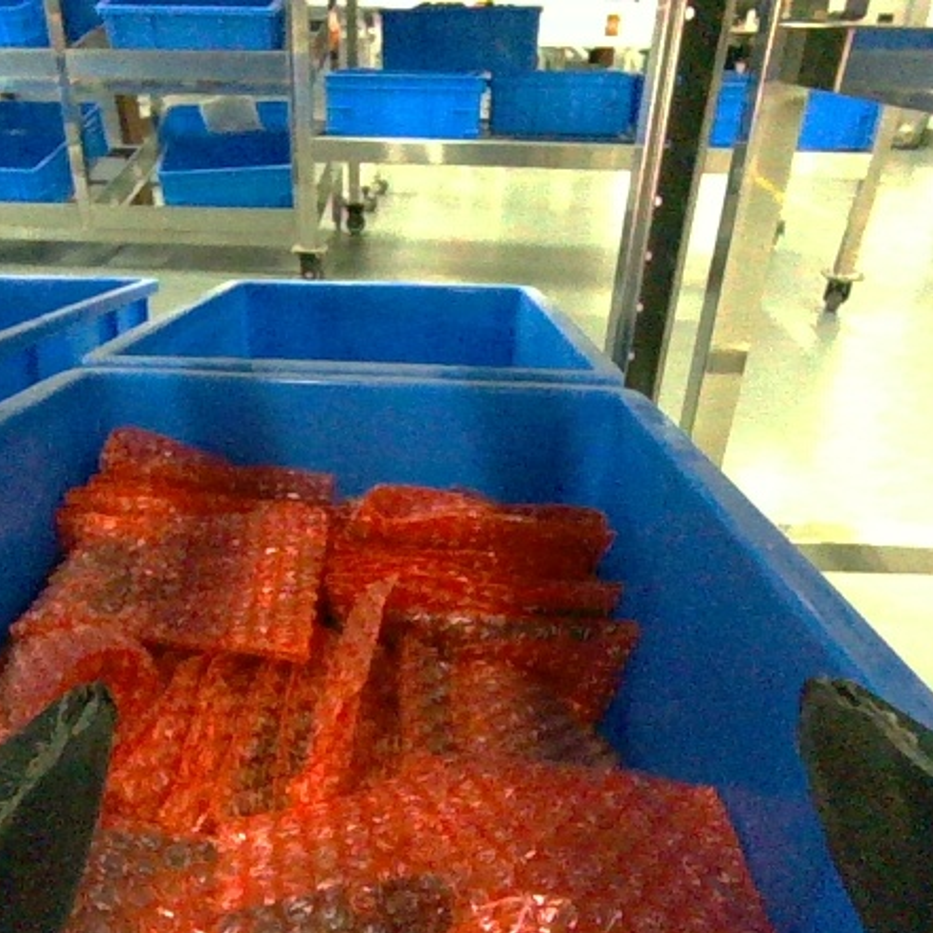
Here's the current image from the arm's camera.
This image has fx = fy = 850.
Input: I want to know the distance between the gripper fingertips and the red bubble wrap near (225, 582).
Output: Approx. 0.311 m.
